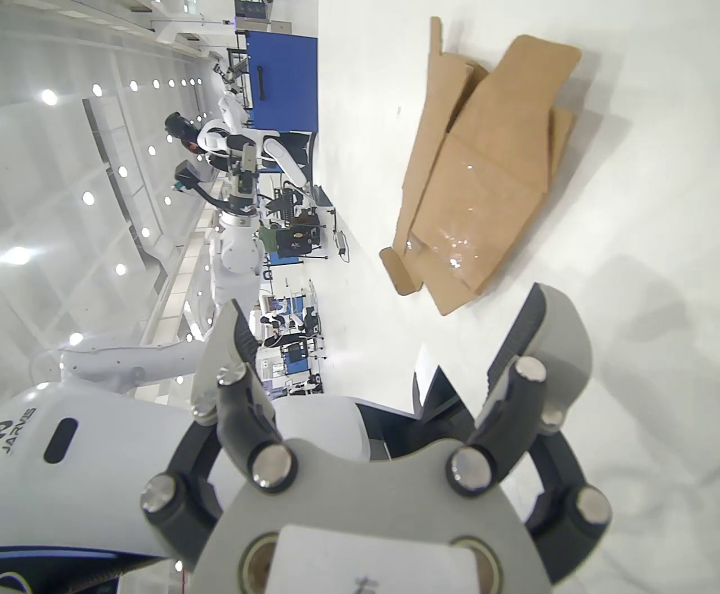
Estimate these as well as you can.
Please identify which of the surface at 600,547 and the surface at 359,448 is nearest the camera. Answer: The closer one is the surface at 600,547.
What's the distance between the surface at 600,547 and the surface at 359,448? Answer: The distance is about 408 millimeters.
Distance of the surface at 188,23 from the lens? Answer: Maybe 4646 millimeters.
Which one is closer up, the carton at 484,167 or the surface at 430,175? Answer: It looks like the carton at 484,167 is nearer.
